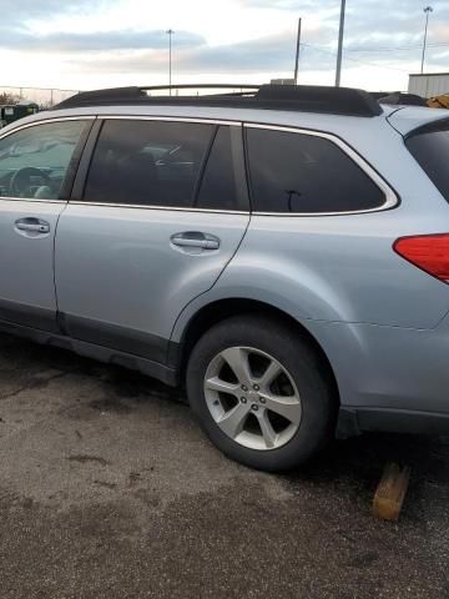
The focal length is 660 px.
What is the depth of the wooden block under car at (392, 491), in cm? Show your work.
Endpoints: (399, 464), (382, 519)
Physical span ~ 25.0 cm
Span in pixels = sqrt((399 - 382)**2 + (519 - 464)**2) = 58 px
Depth = focal length * physical span / span in pixels = 660 * 25.0 / 58 = 284.5 cm
